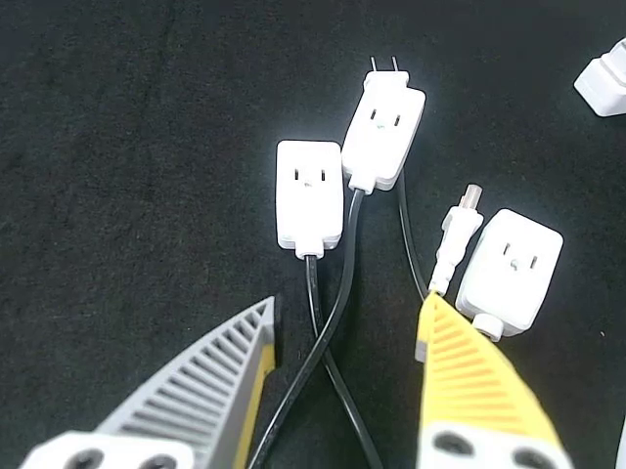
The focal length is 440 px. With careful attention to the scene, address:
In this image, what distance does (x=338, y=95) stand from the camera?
0.814 feet

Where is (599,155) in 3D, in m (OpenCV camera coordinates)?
(0.161, -0.040, 0.243)

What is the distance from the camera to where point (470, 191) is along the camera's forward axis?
7.96 inches

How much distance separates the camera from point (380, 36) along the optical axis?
0.271 metres

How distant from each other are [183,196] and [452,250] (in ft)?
0.413

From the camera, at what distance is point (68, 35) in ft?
0.827

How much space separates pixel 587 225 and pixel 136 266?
21.7cm

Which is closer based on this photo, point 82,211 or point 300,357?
point 300,357

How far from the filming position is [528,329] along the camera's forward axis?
196 millimetres

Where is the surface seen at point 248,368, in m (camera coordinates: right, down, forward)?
(-0.012, 0.032, 0.102)

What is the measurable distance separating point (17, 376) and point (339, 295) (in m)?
0.131

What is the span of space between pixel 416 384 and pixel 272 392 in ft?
0.191

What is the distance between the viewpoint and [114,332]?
18.2cm

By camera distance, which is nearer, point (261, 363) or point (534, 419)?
point (534, 419)

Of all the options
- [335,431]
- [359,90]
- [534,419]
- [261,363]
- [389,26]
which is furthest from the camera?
[389,26]

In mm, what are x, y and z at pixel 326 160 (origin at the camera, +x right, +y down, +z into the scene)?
(11, -31, 203)

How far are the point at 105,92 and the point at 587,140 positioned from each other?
26.3 centimetres

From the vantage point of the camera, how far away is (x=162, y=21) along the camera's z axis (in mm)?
263

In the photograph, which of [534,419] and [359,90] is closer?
[534,419]

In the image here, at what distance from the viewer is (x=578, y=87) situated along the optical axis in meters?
0.261

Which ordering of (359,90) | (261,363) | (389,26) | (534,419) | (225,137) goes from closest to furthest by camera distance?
(534,419) < (261,363) < (225,137) < (359,90) < (389,26)

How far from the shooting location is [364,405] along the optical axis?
0.579 ft

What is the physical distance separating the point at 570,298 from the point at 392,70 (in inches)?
6.01
